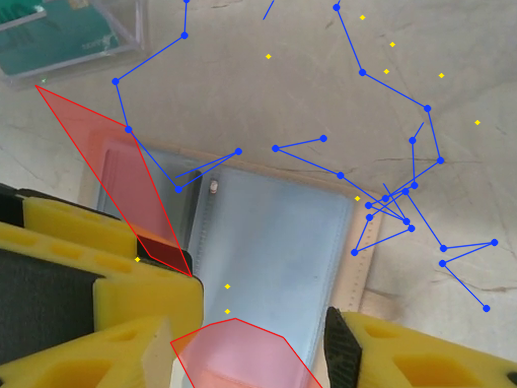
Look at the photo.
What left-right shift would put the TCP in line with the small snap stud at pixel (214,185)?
0.016 meters left.

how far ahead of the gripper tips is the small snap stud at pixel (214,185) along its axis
0.104 meters.

